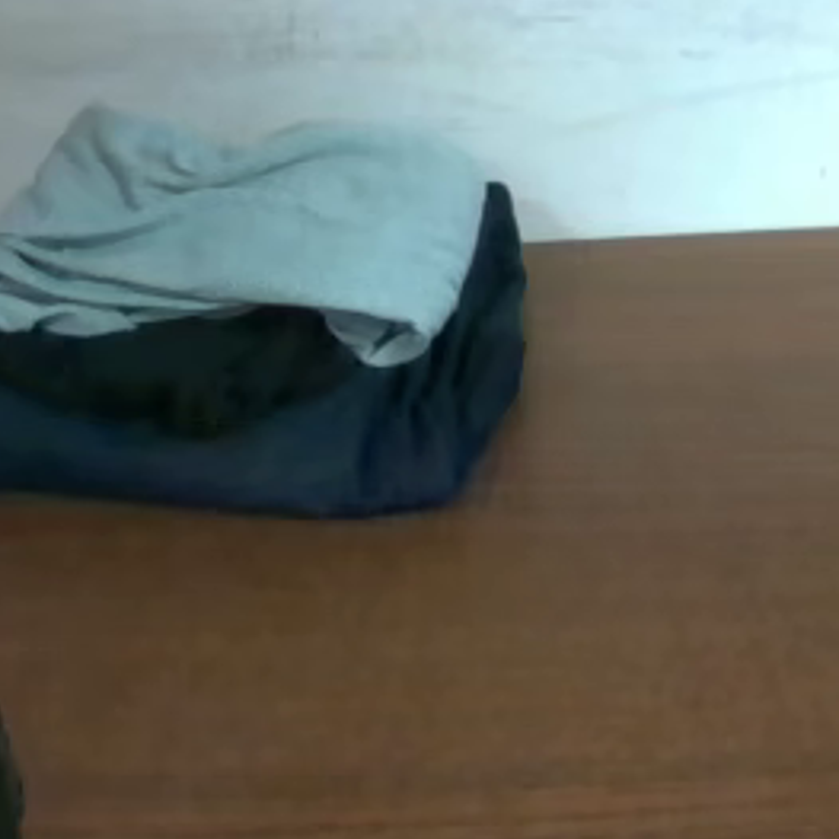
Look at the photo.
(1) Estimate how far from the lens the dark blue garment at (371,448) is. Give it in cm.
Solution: From where the picture was taken, the dark blue garment at (371,448) is about 39.7 centimeters away.
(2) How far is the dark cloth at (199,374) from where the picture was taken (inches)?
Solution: Seen from the camera, the dark cloth at (199,374) lies at a depth of 15.9 inches.
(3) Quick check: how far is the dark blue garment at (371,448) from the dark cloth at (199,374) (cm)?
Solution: The distance separating the dark blue garment at (371,448) and the dark cloth at (199,374) is roughly 7.5 centimeters.
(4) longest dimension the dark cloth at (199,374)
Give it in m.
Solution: The span of the dark cloth at (199,374) along its longest direction is 0.135 meters.
